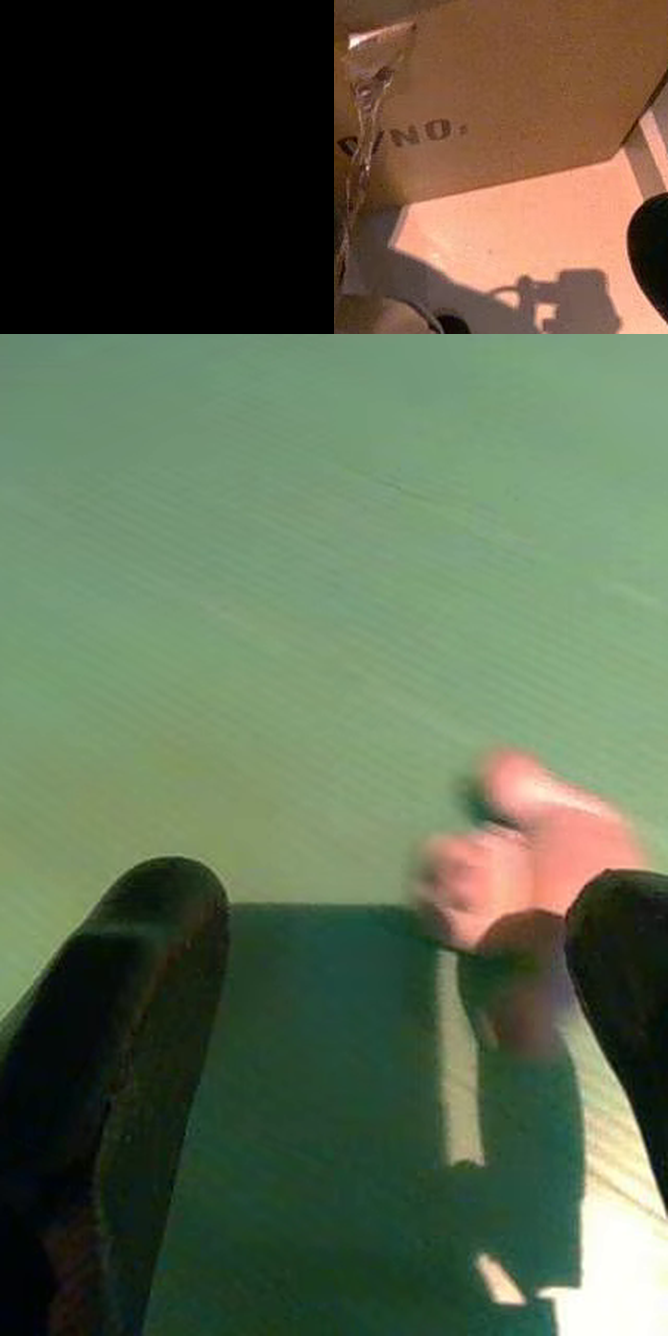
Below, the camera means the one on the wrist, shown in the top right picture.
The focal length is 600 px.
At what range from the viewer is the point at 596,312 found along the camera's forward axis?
2.284ft

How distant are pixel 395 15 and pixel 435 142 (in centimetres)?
21.8

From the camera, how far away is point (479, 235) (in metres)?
0.730

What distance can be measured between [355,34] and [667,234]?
31.0 cm

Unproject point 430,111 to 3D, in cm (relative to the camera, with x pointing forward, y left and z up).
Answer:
(49.5, 5.9, 4.6)

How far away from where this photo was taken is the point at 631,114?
633mm

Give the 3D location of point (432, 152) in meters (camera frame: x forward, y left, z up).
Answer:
(0.593, 0.069, 0.014)

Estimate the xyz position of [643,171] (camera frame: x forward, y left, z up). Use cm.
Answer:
(72.2, -16.7, -0.7)

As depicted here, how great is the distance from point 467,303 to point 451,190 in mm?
138

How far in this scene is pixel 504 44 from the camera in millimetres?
422

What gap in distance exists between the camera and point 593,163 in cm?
75.9

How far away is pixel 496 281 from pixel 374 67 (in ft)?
1.238

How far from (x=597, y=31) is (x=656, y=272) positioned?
364 millimetres

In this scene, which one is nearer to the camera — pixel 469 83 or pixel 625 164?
pixel 469 83

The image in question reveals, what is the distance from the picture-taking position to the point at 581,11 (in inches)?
16.09

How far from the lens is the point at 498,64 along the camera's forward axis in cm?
44.7

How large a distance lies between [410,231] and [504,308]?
149 millimetres

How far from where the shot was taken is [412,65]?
418 mm

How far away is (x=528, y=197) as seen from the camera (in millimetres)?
743
